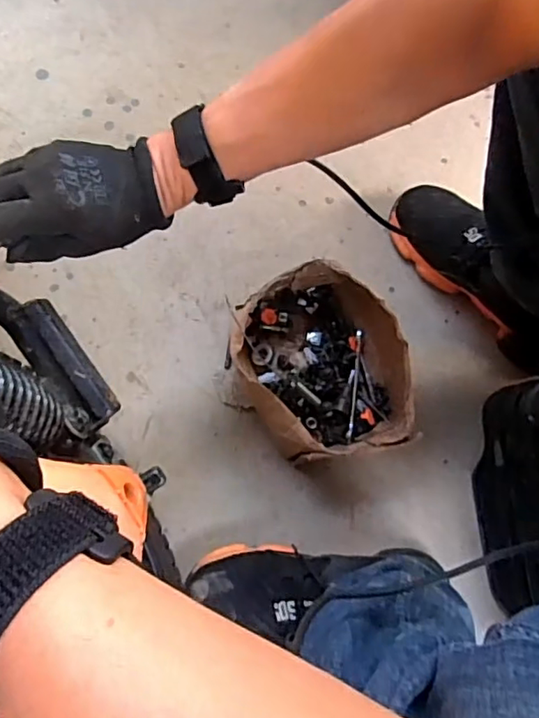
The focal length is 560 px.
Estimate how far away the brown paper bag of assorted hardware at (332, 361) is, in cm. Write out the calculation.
Opposite edges: (320, 259), (320, 459)
True span ~ 22.3 cm
Span in pixels = 459 - 259 = 200 px
Depth = focal length * true span / span in pixels = 560 * 22.3 / 200 = 62.4 cm
